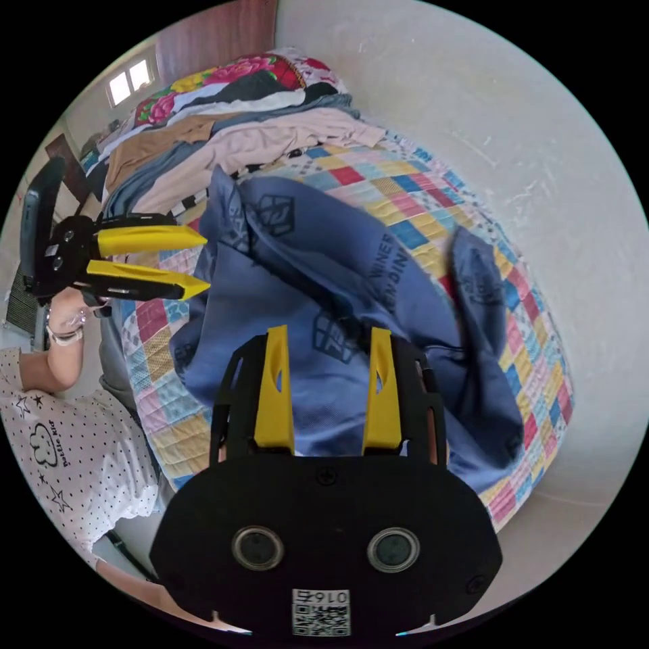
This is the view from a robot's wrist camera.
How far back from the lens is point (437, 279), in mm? Point (437, 279) sits about 274 mm away.
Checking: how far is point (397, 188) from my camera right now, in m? Point (397, 188) sits about 0.337 m away.
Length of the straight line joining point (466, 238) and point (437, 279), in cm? Roughly 14.0 cm in a straight line.
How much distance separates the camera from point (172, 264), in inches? It's 10.0 in away.
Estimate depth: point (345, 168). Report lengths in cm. I'd estimate 34.5 cm.
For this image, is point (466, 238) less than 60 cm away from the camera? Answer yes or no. yes
